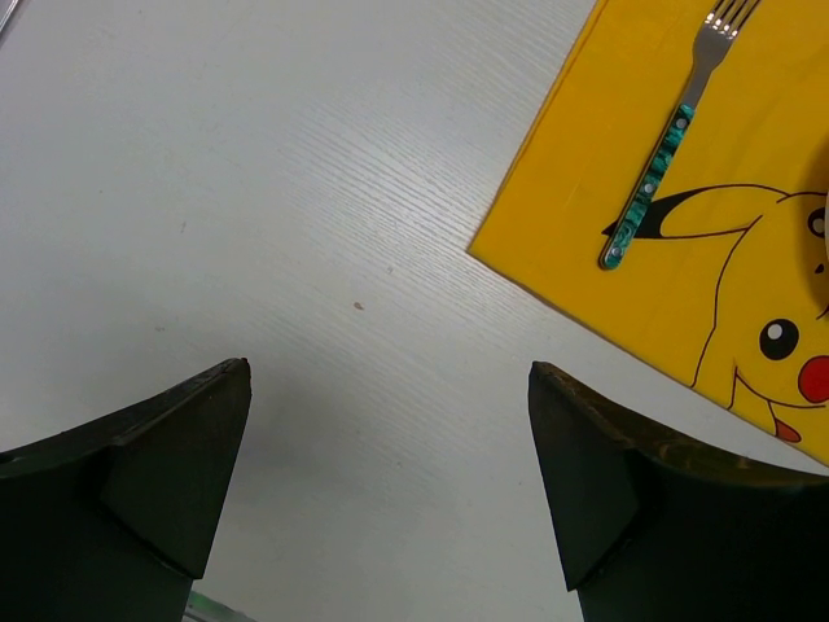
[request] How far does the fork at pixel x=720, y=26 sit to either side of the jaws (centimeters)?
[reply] To line the gripper up with the fork at pixel x=720, y=26, it needs to move 21.0 cm to the right.
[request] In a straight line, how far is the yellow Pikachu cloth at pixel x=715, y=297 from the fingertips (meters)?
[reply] From the fingertips, the distance to the yellow Pikachu cloth at pixel x=715, y=297 comes to 0.291 m.
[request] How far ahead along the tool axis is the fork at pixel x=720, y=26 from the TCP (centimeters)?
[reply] Measured along the approach axis, the fingertips are short of the fork at pixel x=720, y=26 by 27.5 cm.
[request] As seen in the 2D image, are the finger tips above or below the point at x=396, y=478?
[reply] In the 2D image, the finger tips are above the point at x=396, y=478.
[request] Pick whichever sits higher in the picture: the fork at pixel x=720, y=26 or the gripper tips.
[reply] The fork at pixel x=720, y=26 is higher in the picture.
